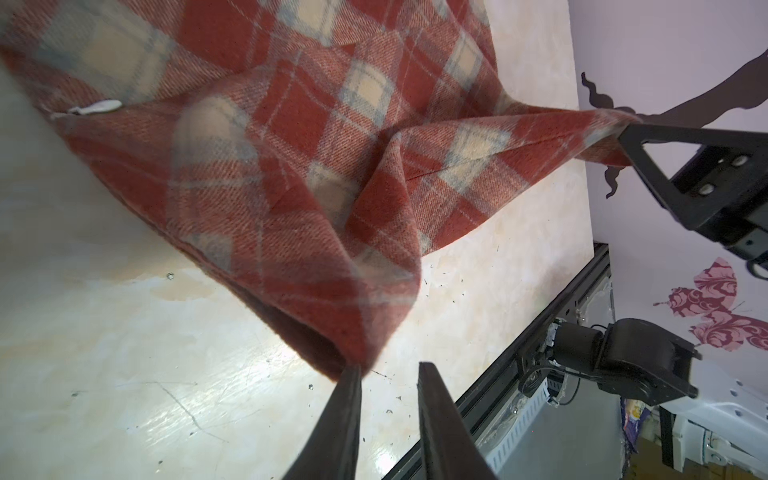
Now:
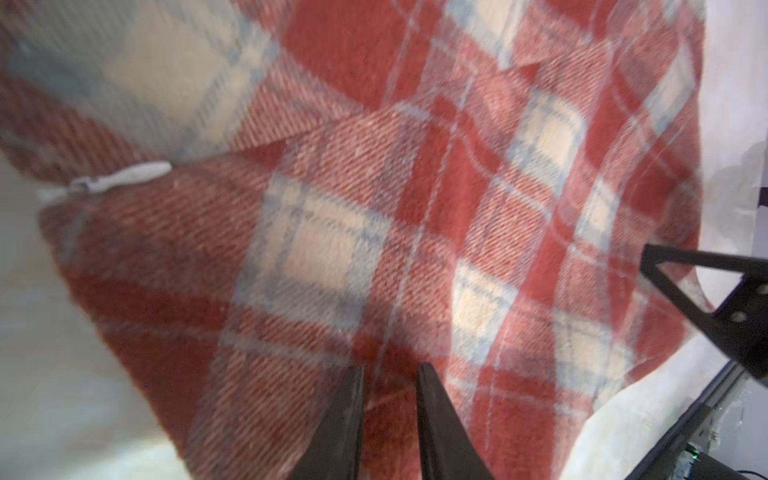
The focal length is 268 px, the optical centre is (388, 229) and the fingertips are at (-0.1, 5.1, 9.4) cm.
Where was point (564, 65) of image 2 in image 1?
[370, 44]
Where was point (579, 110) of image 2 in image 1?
[382, 72]
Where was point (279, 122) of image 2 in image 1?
[182, 83]
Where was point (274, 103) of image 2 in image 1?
[177, 73]
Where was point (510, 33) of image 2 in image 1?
[327, 26]
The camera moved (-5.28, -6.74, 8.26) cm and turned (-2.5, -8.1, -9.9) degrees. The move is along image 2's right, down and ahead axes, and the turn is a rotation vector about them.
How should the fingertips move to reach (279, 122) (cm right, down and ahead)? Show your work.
Same point in image 1: (182, 83)
Lens distortion: small, but non-square pixels can throw off triangulation
Depth by eye ≈ 8.5 cm
Right of the camera ≈ -3.5 cm
Down from the camera ≈ -3.2 cm
Offset = (right, down, depth) - fingertips = (-3.5, -3.2, 8.5) - (-0.1, 5.1, 9.4) = (-3.4, -8.3, -0.9) cm
Between the fingers? no
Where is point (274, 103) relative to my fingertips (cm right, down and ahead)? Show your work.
Same point in image 1: (177, 73)
Lens distortion: small, but non-square pixels can throw off triangulation
Depth by eye ≈ 8.4 cm
Right of the camera ≈ -3.6 cm
Down from the camera ≈ -3.7 cm
Offset = (right, down, depth) - fingertips = (-3.6, -3.7, 8.4) - (-0.1, 5.1, 9.4) = (-3.5, -8.8, -1.0) cm
Between the fingers? no
